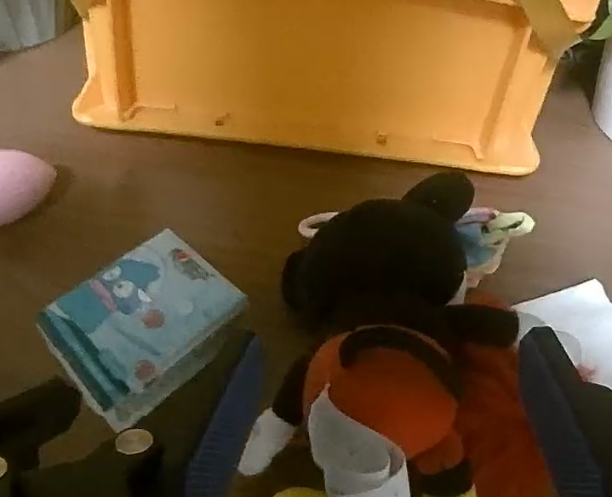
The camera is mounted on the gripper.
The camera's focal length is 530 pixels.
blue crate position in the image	blue crate not visible
camera depth of the orange crate located at (x=311, y=22) (cm)	24
